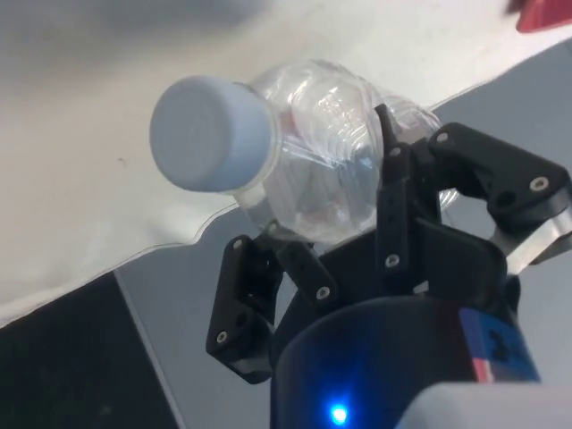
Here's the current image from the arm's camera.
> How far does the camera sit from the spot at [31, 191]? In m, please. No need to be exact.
Its depth is about 0.34 metres.
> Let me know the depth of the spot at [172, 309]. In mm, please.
About 1427 millimetres from the camera.
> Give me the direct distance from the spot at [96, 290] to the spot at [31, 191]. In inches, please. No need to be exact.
Roughly 41 inches.
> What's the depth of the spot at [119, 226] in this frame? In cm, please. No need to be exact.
53 centimetres.
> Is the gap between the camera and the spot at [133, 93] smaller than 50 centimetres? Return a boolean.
True
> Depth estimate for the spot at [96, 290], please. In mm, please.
Somewhere near 1326 millimetres.
